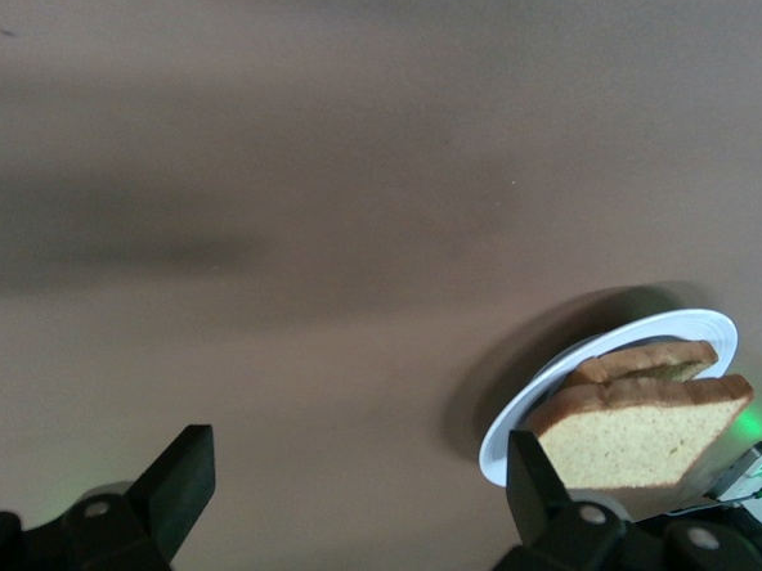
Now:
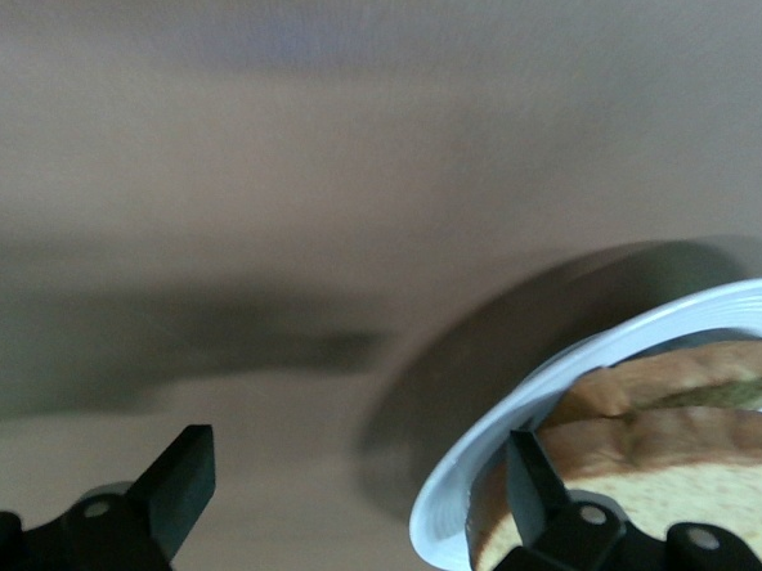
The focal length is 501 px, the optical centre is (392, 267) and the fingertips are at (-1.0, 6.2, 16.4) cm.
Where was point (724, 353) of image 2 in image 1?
[662, 349]
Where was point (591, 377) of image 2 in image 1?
[588, 362]
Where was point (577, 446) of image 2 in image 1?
[579, 397]
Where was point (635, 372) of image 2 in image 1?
[611, 359]
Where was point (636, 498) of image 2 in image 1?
[610, 425]
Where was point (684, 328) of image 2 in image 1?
[639, 336]
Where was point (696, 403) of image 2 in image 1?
[644, 376]
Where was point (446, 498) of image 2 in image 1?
[501, 433]
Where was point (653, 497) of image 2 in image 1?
[618, 424]
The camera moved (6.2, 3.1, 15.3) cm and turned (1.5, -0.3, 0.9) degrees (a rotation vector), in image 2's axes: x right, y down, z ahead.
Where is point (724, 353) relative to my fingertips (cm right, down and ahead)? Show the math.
Same point in image 1: (662, 349)
Lens distortion: small
With the camera's turn undone = (662, 349) rotated by (-1.5, 0.3, -0.9) degrees = (668, 358)
Shift in x = 668 - 724 = -56 px
Pixels from centre = 668 - 392 = 276 px
Depth = (focal length × move right - pixels from centre × move ahead) / shift = (501 × 6.2 - 276 × 15.3) / (-56) = (3106.2 - 4222.8) / (-56) = -1116.6 / (-56) = 19.9 cm
Right of the camera ≈ 13.4 cm
Down from the camera ≈ 3.4 cm
Offset = (right, down, depth) - fingertips = (13.4, 3.4, 19.9) - (-1.0, 6.2, 16.4) = (14.4, -2.8, 3.5) cm
Between the fingers? no
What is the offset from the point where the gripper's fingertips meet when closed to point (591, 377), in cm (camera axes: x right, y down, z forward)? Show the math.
Same point in image 1: (588, 362)
Lens distortion: small
With the camera's turn undone = (588, 362) rotated by (-1.5, 0.3, -0.9) degrees = (594, 373)
Shift in y = 373 - 377 = -4 px, too small to triangulate
Depth ≈ 18.0 cm
Right of the camera = (x - centre x) × depth / focal length = (591 - 392) × 18.0 / 501 = 7.1 cm
Down from the camera = (y - centre y) × depth / focal length = (377 - 267) × 18.0 / 501 = 4.0 cm
Offset = (right, down, depth) - fingertips = (7.1, 4.0, 18.0) - (-1.0, 6.2, 16.4) = (8.1, -2.2, 1.6) cm
Between the fingers? no
